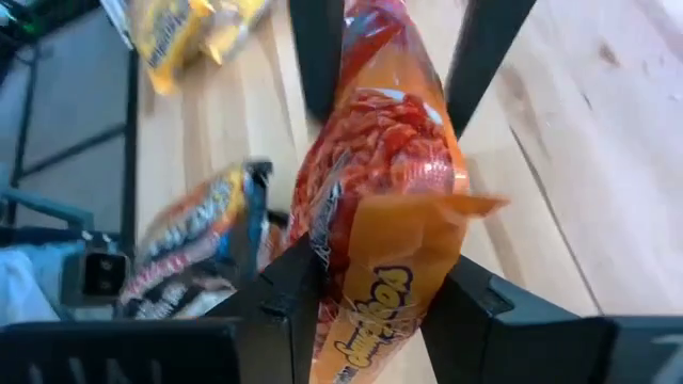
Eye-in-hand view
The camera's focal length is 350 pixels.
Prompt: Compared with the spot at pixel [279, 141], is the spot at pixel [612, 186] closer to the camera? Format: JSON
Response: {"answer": true}

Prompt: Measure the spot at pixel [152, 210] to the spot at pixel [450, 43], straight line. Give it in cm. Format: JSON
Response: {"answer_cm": 33.0}

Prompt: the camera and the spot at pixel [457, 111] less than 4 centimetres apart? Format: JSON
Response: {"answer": false}

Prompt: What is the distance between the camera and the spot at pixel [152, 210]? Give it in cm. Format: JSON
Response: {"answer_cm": 35.3}

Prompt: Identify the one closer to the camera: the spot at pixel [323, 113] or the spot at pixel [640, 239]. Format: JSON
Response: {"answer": "spot at pixel [323, 113]"}

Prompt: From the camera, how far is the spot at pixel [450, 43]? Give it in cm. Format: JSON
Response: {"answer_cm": 30.2}

